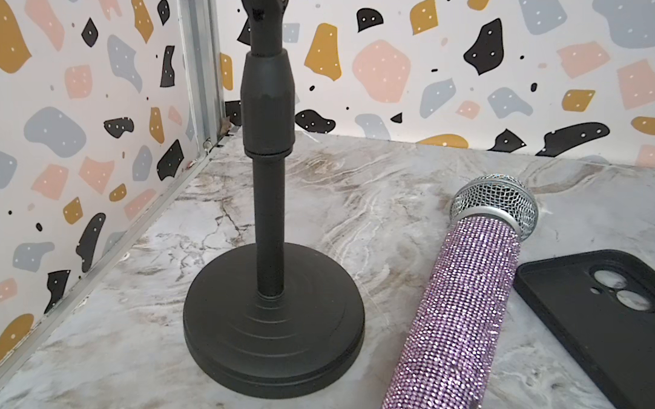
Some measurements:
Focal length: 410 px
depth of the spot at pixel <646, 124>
That's 465 mm.
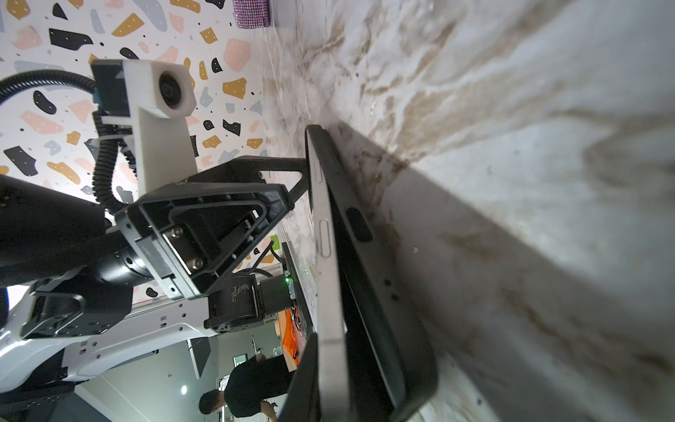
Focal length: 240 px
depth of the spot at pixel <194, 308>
That's 388 mm.
